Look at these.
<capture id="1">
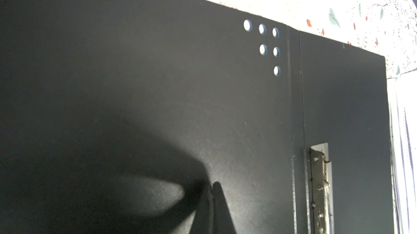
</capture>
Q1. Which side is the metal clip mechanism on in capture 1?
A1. right

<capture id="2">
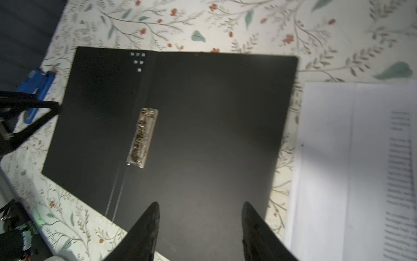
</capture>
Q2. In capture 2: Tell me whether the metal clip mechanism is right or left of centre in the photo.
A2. left

